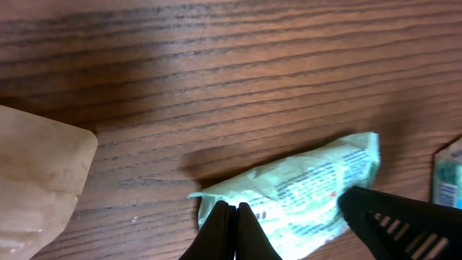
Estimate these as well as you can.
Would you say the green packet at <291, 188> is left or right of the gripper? Right
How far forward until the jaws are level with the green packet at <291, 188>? 36 millimeters
